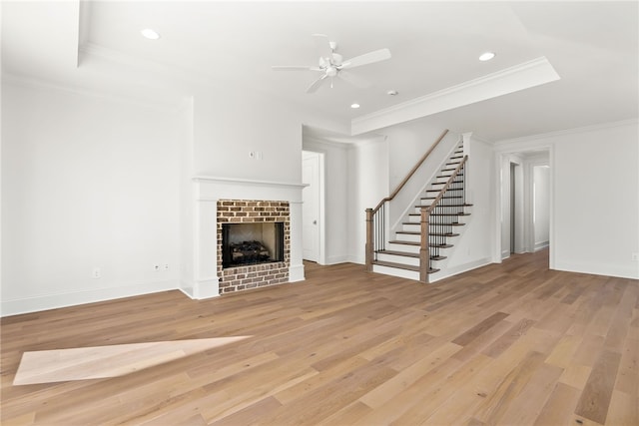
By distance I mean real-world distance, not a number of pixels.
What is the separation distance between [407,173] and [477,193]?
146 centimetres

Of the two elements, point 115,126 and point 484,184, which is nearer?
point 115,126

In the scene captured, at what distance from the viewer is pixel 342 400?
5.89 ft

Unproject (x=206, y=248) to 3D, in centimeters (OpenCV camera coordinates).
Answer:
(-146, 46, 393)

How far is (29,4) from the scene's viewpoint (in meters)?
2.19

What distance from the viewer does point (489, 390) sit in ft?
6.20

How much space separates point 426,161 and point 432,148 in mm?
331

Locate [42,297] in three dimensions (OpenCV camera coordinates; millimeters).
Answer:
(-3115, 954, 3436)

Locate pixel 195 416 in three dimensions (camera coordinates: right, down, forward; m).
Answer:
(-0.68, 1.11, 1.66)

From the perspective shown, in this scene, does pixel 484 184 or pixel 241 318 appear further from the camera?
pixel 484 184

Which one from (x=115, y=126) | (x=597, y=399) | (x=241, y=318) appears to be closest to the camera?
(x=597, y=399)

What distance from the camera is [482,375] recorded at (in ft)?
6.75

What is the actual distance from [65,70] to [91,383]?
3.09m

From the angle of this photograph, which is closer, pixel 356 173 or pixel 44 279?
pixel 44 279

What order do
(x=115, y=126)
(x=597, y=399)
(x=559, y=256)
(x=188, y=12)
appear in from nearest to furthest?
1. (x=597, y=399)
2. (x=188, y=12)
3. (x=115, y=126)
4. (x=559, y=256)

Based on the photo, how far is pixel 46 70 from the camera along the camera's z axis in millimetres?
3184

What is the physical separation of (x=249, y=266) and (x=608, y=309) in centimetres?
433

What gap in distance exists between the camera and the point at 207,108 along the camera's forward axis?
398cm

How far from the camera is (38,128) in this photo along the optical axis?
3.45m

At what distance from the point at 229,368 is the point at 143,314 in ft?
5.55

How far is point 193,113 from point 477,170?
17.7ft

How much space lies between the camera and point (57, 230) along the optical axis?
139 inches

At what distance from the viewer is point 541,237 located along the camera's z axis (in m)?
8.66
